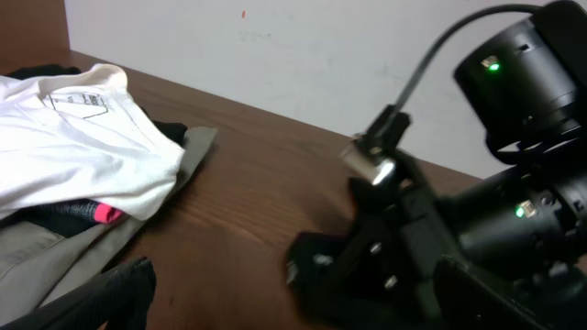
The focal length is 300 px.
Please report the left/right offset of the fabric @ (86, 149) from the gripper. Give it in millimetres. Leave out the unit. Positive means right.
-165
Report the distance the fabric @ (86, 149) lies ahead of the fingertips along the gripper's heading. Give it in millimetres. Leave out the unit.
144
